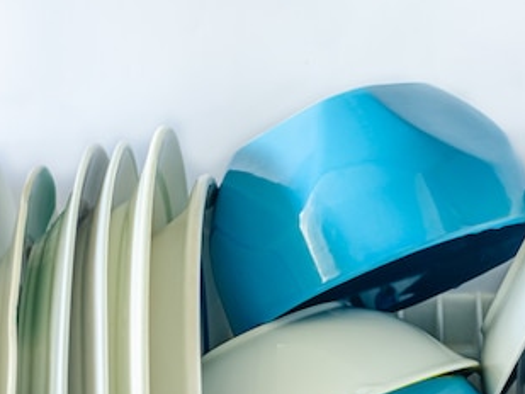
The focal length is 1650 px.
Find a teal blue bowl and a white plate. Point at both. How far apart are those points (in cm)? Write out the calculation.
Teal blue bowl: at (366, 206), depth ≈ 85.1 cm
White plate: at (136, 355), depth ≈ 78.7 cm
Gap in the image plane ≈ 13.4 cm
Depth gap = 85.1 - 78.7 = 6.4 cm
Distance = sqrt(gap in the image plane^2 + depth gap^2) = sqrt(13.4^2 + 6.4^2) = 14.8 cm
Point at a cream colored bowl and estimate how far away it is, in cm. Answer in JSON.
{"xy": [311, 372], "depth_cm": 83.5}
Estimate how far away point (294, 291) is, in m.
0.861
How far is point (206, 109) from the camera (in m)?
0.995
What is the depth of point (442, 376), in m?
0.859
